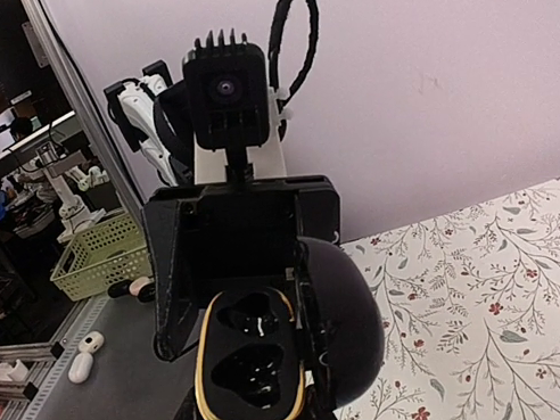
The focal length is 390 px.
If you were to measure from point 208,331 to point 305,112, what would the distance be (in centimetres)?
56.4

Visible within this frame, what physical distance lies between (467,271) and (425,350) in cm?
13.8

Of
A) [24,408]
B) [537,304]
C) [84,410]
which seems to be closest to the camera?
[537,304]

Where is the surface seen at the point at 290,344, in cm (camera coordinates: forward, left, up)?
(8.6, -0.3, -3.1)

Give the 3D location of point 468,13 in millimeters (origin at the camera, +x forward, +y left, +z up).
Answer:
(510, -302, 305)

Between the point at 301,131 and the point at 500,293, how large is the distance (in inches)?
15.56

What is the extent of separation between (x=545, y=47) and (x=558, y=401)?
1.778 ft

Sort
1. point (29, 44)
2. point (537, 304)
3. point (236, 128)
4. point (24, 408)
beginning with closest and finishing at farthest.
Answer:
point (236, 128), point (537, 304), point (24, 408), point (29, 44)

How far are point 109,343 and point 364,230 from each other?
0.52m

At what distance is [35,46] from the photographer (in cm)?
67.3

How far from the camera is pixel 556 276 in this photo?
403 mm

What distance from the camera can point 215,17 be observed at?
55.3cm

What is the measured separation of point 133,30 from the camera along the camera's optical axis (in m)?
0.57

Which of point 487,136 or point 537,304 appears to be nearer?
point 537,304

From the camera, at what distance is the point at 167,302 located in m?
0.14

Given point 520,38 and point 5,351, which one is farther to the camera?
point 5,351

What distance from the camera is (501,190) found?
64.4 centimetres

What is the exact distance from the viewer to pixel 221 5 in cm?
54.2

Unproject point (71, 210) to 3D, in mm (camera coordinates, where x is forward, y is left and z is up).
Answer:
(1196, 713, -2)

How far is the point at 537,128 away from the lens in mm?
581

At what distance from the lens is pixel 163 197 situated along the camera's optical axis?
0.21 m

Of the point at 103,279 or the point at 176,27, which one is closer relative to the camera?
the point at 176,27

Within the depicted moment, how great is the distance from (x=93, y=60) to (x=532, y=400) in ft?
2.59
